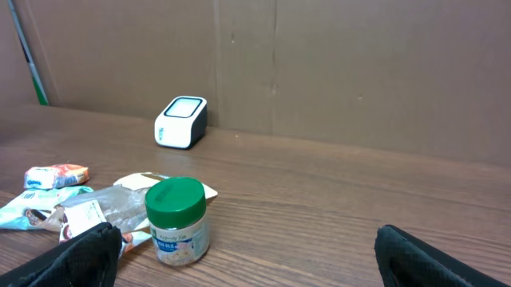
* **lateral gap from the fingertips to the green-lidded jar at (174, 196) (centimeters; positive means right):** -8.9
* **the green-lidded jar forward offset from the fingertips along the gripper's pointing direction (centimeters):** 16.4
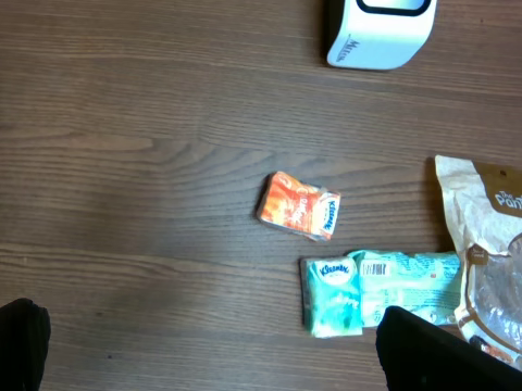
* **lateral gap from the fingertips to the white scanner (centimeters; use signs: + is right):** 16.5
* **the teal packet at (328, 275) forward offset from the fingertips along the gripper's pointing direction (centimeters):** 20.6
